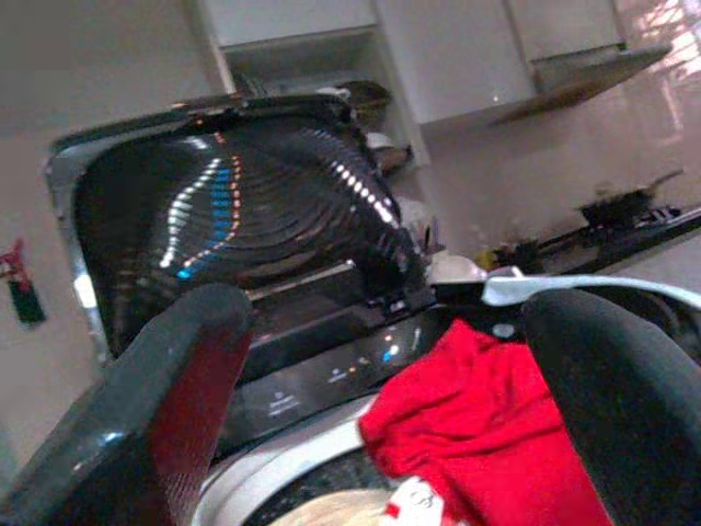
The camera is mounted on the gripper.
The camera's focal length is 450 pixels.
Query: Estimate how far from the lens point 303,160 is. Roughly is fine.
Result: Relative to the camera, point 303,160 sits at a depth of 70cm.
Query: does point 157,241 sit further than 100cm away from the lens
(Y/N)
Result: N
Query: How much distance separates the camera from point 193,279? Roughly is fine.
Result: The camera sees point 193,279 at a depth of 60cm.
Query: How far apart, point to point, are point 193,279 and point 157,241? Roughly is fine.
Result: Point 157,241 lies at a distance from point 193,279 of about 7cm.
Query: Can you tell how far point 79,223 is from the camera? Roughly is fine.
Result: From the lens, point 79,223 is about 60cm away.
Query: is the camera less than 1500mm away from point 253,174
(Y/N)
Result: Y
